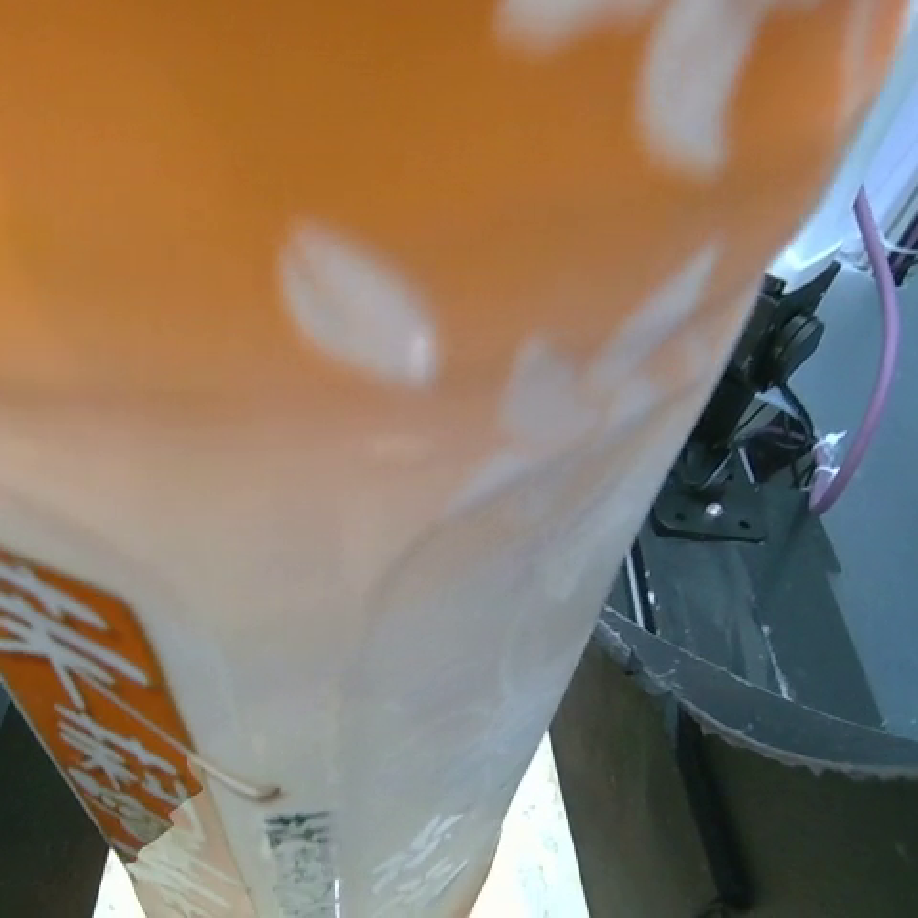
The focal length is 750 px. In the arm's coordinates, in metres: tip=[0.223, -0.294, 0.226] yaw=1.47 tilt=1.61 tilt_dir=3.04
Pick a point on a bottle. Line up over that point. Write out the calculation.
Bottle: at (270, 349)
Going straight down, the gripper lands at: (322, 886)
Error right in the picture ≈ -0.008 m
Error up in the picture ≈ -0.052 m, ignoring height (the point only appears above the landing spot because of the viewpoint)
Picture right, in the arm's axes = (cos(yaw), sin(yaw)) = (cos(1.47), sin(1.47)) = (0.101, 0.995)
Picture up, in the arm's axes = (-sin(yaw), cos(yaw)) = (-0.995, 0.101)
Move = error right * picture right + error up * picture up = -0.008 * (0.101, 0.995) + (-0.052) * (-0.995, 0.101) = (0.051, -0.013) m
Goal = tip + move = (0.223, -0.294) + (0.051, -0.013) = (0.274, -0.307) m
Distance to move = sqrt(0.051^2 + (-0.013)^2) = 0.053 m
Lined up before the move (within 0.02 m)? 0.053 >= 0.02, so no
